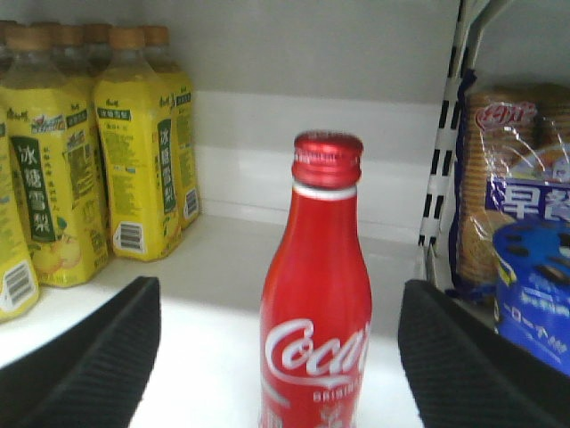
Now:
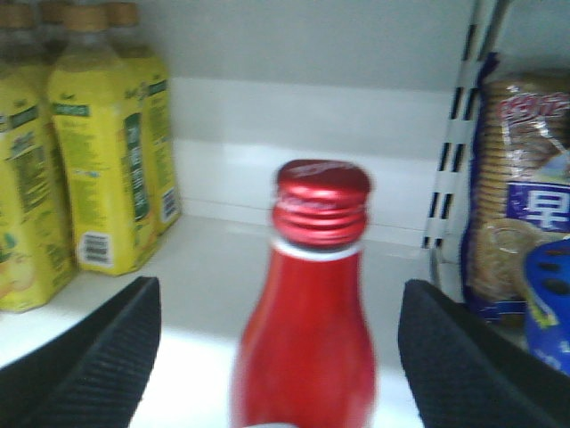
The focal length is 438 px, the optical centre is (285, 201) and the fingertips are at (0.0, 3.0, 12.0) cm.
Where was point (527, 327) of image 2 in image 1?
[498, 290]
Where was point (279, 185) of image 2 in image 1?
[298, 147]
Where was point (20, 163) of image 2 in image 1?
[73, 157]
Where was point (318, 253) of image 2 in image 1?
[326, 194]
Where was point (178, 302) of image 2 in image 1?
[201, 284]
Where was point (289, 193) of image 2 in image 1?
[304, 150]
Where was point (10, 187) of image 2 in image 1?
[65, 177]
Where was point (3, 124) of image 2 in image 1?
[61, 123]
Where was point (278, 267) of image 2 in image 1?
[297, 206]
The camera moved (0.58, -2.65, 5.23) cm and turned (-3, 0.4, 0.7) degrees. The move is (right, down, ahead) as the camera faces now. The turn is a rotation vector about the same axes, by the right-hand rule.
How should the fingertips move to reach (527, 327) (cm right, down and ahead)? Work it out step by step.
Match in image 1: (498, 290)
Lens distortion: small
With the camera's turn undone = (498, 290) rotated by (3, -0.4, -0.7) degrees = (493, 264)
Parallax in y = 264 - 327 = -63 px
Pixels from centre = 264 - 201 = 63 px
Depth = (focal length · move down - pixels from centre · move ahead) / parallax = (438 · (-2.65) - 63 · 5.23) / (-63) = (-1160.7 - 329.49) / (-63) = -1490.19 / (-63) = 23.7 cm
Right of the camera ≈ 12.9 cm
Down from the camera ≈ 6.8 cm
Offset = (right, down, depth) - fingertips = (12.9, 6.8, 23.7) - (0.0, 3.0, 12.0) = (12.9, 3.8, 11.7) cm
Between the fingers? no
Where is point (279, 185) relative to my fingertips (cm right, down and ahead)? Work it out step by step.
Match in image 1: (298, 147)
Lens distortion: small
With the camera's turn undone = (298, 147) rotated by (3, -0.4, -0.7) degrees = (294, 123)
Parallax in y = 123 - 185 = -62 px
Pixels from centre = 123 - 201 = -78 px
Depth = (focal length · move down - pixels from centre · move ahead) / parallax = (438 · (-2.65) - (-78) · 5.23) / (-62) = (-1160.7 - (-407.94)) / (-62) = -752.76 / (-62) = 12.1 cm
Right of the camera = (x - centre x) · depth / focal length = (279 - 285) · 12.1 / 438 = -0.2 cm
Down from the camera = (y - centre y) · depth / focal length = (185 - 201) · 12.1 / 438 = -0.4 cm
Offset = (right, down, depth) - fingertips = (-0.2, -0.4, 12.1) - (0.0, 3.0, 12.0) = (-0.2, -3.4, 0.1) cm
Between the fingers? no
